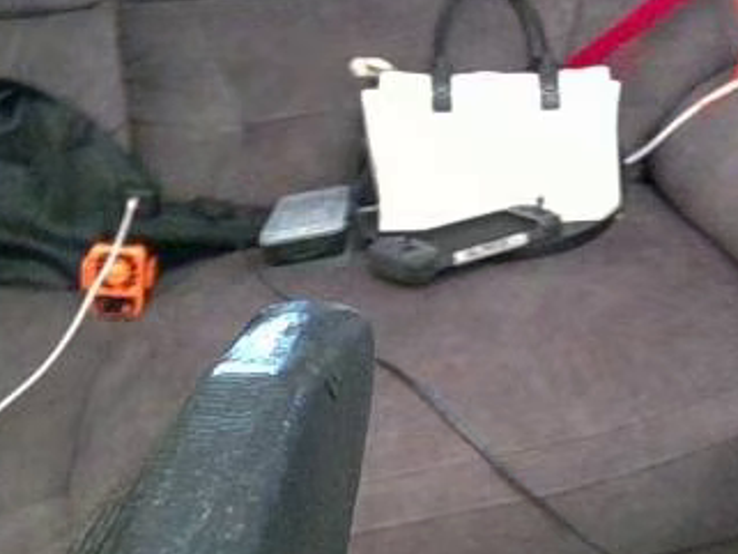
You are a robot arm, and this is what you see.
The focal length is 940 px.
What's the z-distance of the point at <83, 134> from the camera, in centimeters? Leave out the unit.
116.0

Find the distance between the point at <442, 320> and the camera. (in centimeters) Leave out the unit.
88.5

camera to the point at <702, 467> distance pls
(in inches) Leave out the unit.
31.3

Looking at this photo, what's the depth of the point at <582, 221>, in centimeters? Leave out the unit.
100.6

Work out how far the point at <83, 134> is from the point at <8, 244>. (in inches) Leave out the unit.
6.2

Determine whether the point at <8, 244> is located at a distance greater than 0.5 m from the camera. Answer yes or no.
Yes.

